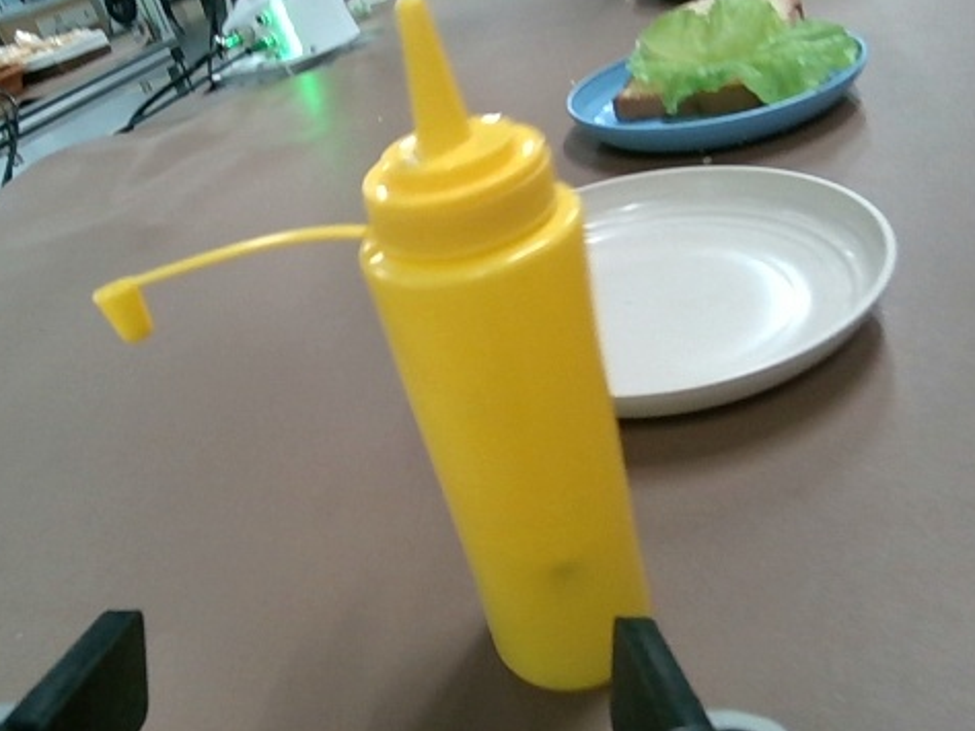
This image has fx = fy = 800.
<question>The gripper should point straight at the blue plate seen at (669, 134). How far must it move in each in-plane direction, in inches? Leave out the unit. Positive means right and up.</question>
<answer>+6.2, +5.9</answer>
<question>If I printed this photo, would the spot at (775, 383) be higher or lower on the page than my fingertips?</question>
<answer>higher</answer>
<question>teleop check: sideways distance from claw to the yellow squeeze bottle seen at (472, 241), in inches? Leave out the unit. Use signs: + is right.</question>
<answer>+0.7</answer>
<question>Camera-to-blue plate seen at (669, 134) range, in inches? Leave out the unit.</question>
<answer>19.3</answer>
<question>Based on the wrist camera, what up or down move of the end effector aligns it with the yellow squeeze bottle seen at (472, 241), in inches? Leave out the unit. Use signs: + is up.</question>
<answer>+3.1</answer>
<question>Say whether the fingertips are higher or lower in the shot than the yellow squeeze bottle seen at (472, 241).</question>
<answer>lower</answer>
